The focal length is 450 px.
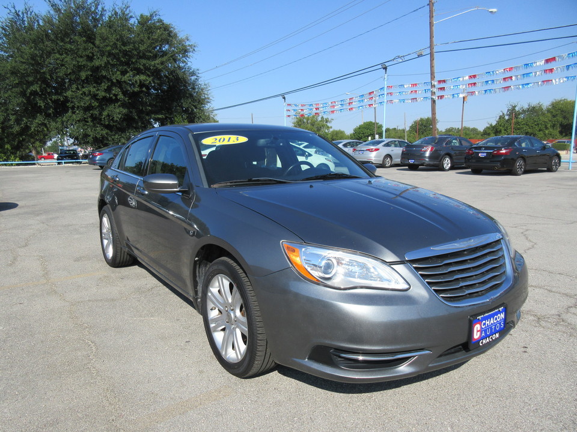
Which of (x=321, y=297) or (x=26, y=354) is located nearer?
(x=321, y=297)

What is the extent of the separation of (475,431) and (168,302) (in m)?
2.79

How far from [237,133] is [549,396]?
290 centimetres

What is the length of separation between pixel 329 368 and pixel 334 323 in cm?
26

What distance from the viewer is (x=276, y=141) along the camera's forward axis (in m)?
3.96

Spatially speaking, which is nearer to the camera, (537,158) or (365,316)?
(365,316)

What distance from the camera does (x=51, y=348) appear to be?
329 cm

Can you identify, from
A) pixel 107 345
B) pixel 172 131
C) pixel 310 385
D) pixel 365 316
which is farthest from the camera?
pixel 172 131

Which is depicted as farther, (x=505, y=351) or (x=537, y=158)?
(x=537, y=158)

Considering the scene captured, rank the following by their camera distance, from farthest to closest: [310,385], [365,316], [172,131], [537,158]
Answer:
1. [537,158]
2. [172,131]
3. [310,385]
4. [365,316]

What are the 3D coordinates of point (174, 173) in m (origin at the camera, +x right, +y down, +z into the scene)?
(-0.94, -0.35, 3.72)

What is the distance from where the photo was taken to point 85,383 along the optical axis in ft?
9.27

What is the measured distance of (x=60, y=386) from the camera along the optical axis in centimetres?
279

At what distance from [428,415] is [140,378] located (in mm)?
1746

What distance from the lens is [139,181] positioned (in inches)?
171

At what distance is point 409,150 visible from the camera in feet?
67.2

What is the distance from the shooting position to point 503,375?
9.20 ft

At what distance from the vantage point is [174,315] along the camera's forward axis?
152 inches

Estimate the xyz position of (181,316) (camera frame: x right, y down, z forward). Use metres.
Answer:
(-0.90, 0.85, 3.83)

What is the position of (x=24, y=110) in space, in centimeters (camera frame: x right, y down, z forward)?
(-1941, -777, 3328)

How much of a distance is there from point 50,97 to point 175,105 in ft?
30.5

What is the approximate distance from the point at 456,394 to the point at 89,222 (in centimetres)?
745

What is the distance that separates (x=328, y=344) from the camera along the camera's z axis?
227 centimetres
